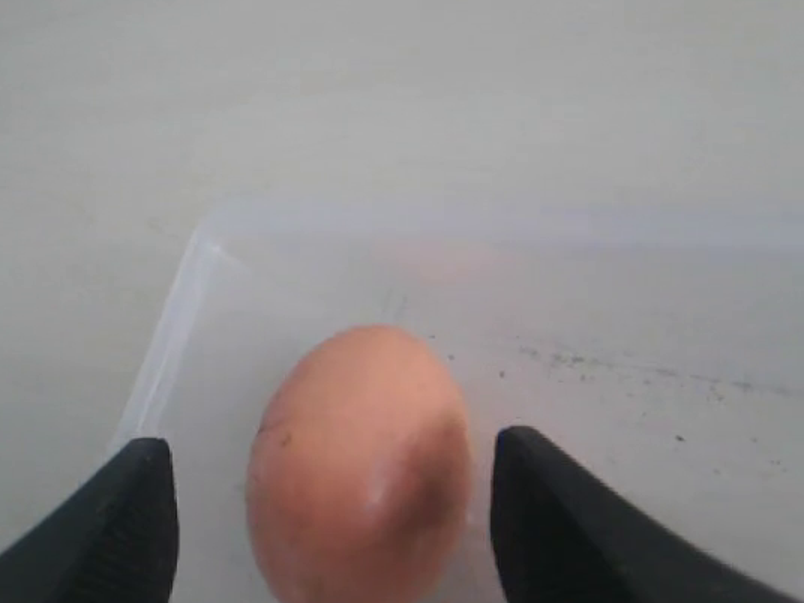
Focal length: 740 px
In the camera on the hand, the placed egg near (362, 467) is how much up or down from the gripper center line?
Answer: 0.002 m up
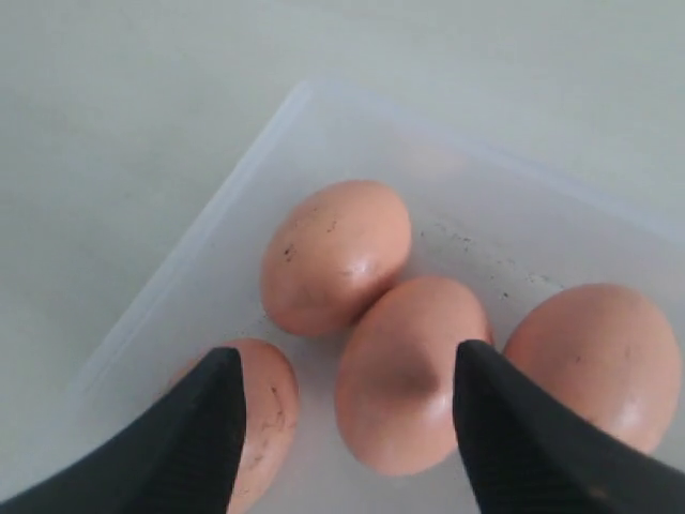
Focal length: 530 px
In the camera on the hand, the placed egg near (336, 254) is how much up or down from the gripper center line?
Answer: 0.015 m up
